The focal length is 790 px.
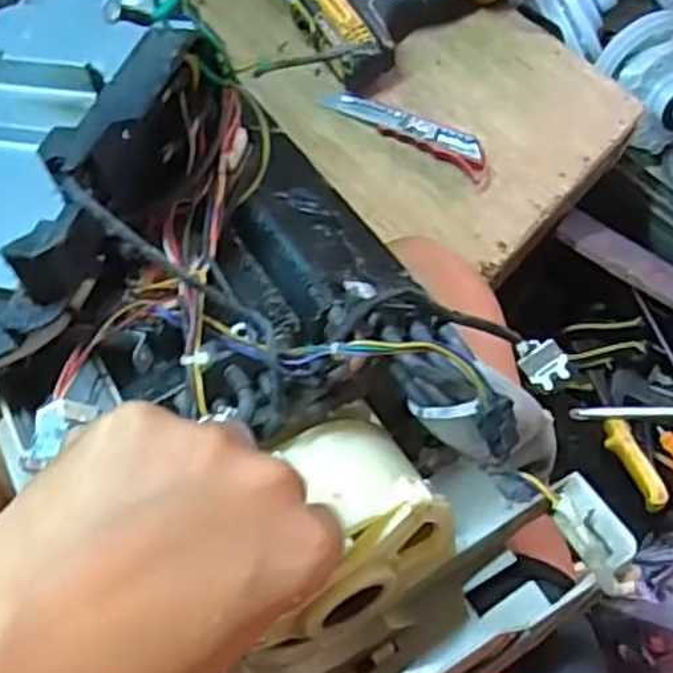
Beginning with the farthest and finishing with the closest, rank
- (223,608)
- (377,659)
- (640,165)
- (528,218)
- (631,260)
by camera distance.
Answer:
1. (640,165)
2. (631,260)
3. (528,218)
4. (377,659)
5. (223,608)

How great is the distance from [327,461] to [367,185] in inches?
16.68

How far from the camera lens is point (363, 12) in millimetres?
687

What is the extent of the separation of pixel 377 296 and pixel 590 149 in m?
0.457

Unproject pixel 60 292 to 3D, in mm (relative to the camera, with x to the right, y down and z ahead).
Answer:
(-96, -15, 276)

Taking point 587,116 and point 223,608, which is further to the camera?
point 587,116

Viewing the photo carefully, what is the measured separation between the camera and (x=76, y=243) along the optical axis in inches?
10.81

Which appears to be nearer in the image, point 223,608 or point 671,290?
point 223,608

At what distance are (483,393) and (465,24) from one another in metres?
0.529

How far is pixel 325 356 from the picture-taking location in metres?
0.291

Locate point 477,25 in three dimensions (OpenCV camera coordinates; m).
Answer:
(0.132, -0.292, 0.733)

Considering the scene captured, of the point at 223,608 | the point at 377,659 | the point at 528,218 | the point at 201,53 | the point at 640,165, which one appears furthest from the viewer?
the point at 640,165

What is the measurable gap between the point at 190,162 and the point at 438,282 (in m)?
0.231

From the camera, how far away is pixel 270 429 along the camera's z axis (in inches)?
11.88

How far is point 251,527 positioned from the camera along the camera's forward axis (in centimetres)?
20.8

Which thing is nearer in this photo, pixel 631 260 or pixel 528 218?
pixel 528 218

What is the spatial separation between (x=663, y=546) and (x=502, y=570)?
53.8 centimetres

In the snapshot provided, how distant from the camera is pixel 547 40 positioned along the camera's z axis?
0.727 m

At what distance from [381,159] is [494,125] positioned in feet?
0.356

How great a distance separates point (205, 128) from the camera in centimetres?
31.7

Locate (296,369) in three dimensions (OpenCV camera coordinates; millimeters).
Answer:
(-15, 12, 296)

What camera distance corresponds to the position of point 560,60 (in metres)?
0.726

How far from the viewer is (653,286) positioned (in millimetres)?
750
